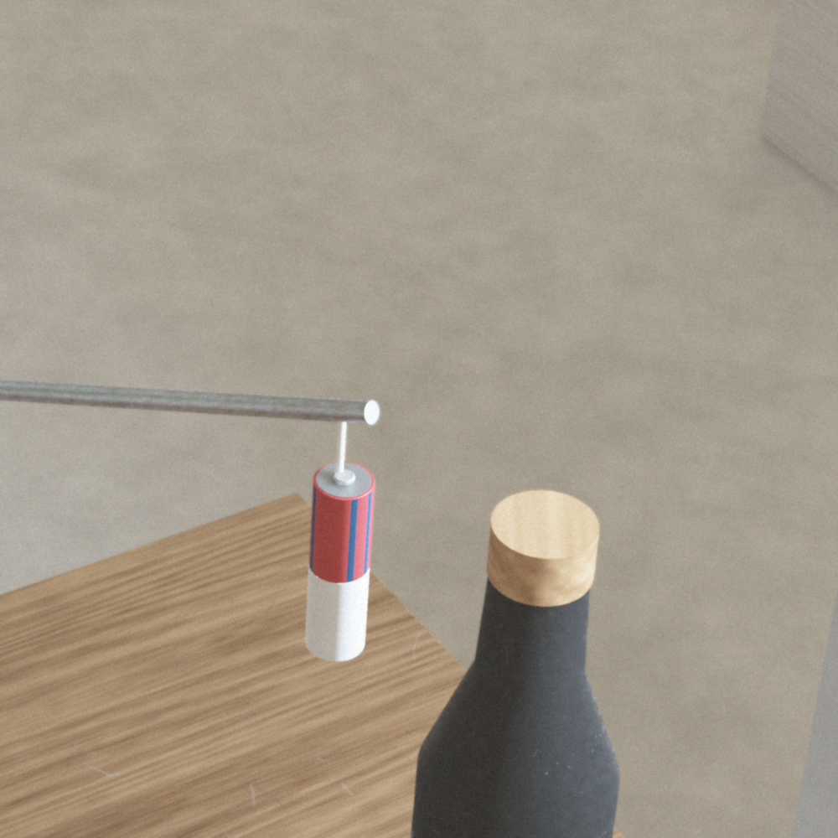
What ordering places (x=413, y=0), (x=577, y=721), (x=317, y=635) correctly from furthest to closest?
(x=413, y=0) > (x=577, y=721) > (x=317, y=635)

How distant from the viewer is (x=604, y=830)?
0.88 m

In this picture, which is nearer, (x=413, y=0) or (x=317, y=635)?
(x=317, y=635)

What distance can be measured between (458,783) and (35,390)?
19.6 cm

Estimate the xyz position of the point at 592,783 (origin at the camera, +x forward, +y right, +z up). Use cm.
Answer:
(87.1, 5.0, -10.5)

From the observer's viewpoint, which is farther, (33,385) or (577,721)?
(577,721)

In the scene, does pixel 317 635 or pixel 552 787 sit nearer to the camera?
pixel 317 635

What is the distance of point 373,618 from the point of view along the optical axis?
3.782 feet

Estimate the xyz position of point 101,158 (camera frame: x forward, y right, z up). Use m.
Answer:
(3.008, -0.315, 0.259)

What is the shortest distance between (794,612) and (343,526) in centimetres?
184.7

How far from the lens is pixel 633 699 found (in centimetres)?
241.3

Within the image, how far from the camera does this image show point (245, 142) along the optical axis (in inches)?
120.07

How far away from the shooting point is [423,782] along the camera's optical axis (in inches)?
34.69

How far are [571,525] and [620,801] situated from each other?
151.1 centimetres

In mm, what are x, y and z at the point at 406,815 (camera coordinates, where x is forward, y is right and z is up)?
(1068, -5, -140)

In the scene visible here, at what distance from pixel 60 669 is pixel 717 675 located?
4.526 feet

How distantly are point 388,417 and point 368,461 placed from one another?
67mm

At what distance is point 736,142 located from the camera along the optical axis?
310.5cm

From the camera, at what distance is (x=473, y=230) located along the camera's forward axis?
294.5 cm

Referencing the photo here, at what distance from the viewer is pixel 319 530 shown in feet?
2.30

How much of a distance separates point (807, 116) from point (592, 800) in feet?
7.32

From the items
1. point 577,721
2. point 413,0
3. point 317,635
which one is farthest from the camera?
point 413,0

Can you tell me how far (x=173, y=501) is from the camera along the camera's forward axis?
2579 mm
